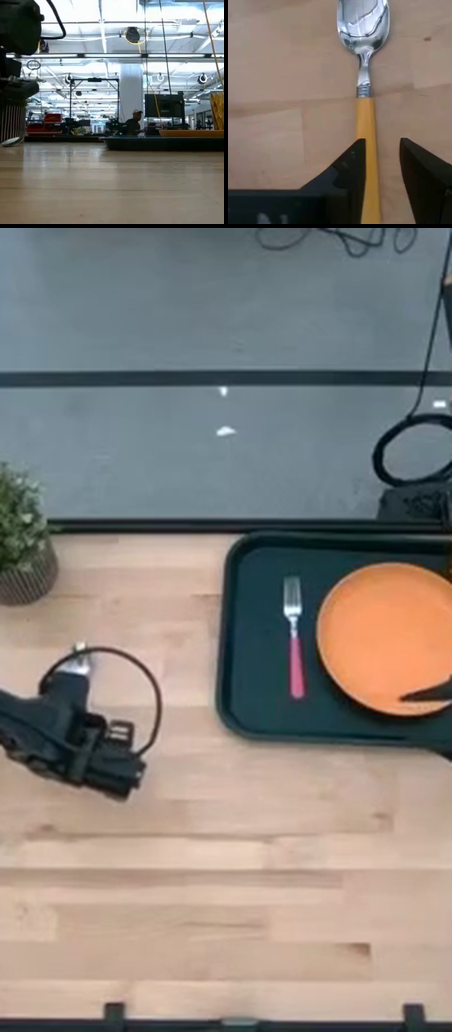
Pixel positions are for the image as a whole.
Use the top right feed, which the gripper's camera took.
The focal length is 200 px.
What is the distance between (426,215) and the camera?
0.066m

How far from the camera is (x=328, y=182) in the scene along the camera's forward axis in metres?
0.062

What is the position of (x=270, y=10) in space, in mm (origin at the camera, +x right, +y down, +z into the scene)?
(-54, -80, 166)

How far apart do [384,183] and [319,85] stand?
80mm

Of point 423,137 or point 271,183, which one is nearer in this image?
point 423,137

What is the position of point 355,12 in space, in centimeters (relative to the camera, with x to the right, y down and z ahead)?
(1.1, -6.8, 13.7)

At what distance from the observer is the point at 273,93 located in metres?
0.158

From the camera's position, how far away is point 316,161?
0.463 feet

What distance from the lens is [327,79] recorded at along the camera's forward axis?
145mm

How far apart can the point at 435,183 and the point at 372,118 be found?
70 millimetres

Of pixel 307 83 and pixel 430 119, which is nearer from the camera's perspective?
pixel 430 119

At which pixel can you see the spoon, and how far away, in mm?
[365,118], 125 mm

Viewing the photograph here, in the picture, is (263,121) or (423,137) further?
(263,121)

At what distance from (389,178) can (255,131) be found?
0.342 feet

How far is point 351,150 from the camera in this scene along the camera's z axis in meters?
0.088

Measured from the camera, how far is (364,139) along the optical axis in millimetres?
112

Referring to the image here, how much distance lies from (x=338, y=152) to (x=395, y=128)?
4.1 centimetres

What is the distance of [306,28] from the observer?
0.510 ft
